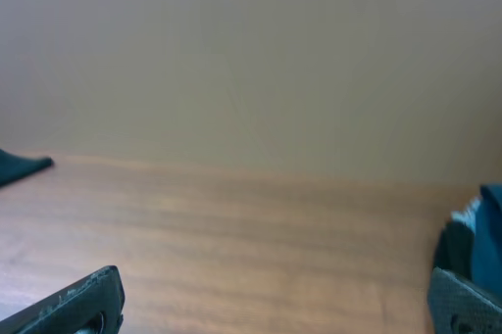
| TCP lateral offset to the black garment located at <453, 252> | right 8 in |
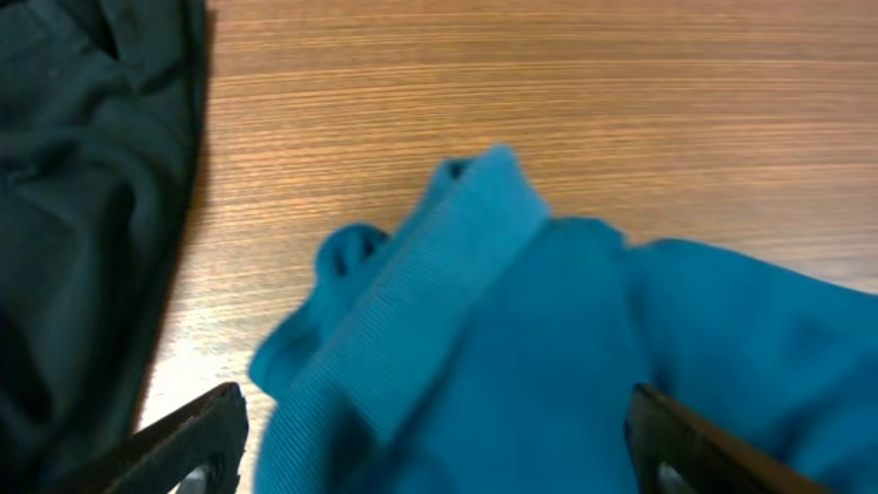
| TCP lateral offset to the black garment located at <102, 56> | left 6 in |
